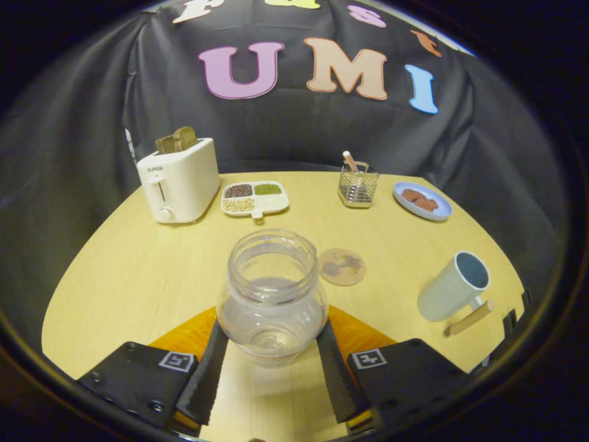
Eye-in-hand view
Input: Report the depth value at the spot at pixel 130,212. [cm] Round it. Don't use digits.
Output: thirty-nine centimetres
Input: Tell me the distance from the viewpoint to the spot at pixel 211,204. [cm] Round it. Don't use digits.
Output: forty-five centimetres
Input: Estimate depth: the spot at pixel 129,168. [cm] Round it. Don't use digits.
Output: fifty-four centimetres
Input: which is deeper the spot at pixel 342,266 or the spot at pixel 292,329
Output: the spot at pixel 342,266
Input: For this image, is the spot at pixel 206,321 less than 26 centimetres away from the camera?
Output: yes
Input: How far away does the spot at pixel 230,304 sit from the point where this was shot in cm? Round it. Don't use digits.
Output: nine centimetres
